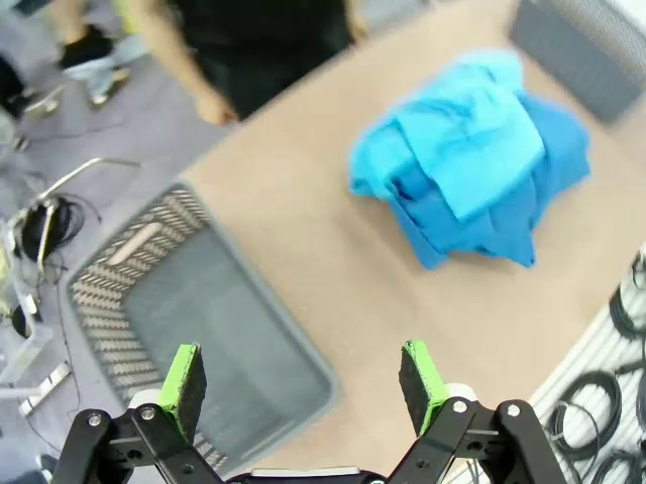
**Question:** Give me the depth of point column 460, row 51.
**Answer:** about 55.7 cm

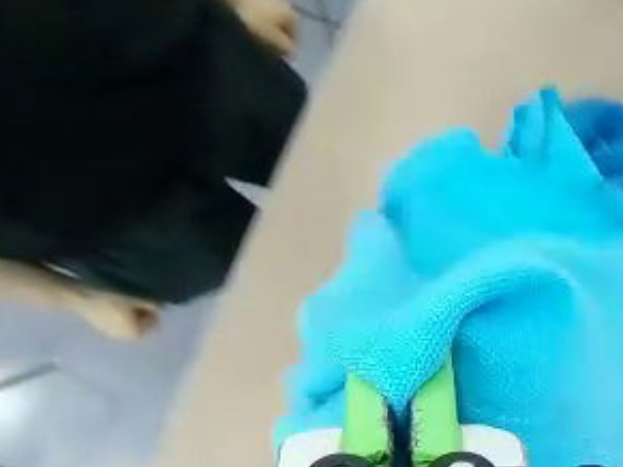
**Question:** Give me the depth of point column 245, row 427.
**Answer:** about 64.6 cm

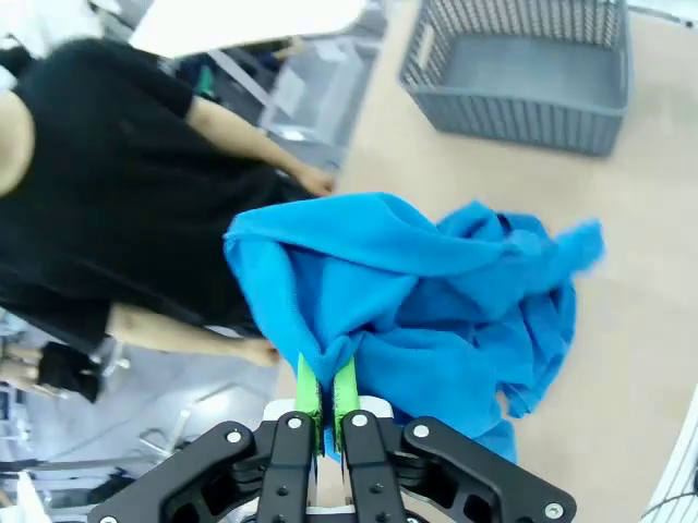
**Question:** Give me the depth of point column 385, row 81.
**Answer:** about 64.8 cm

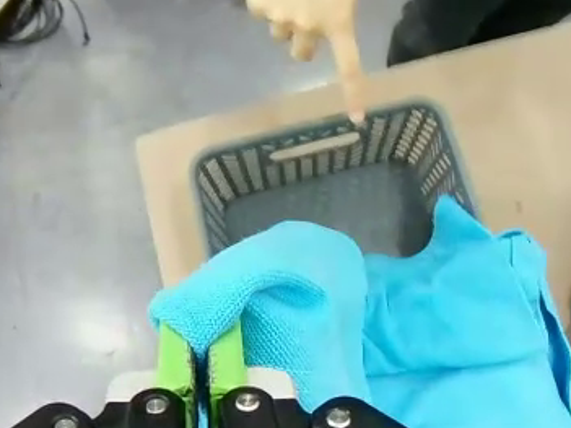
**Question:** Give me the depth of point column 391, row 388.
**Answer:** about 49.7 cm

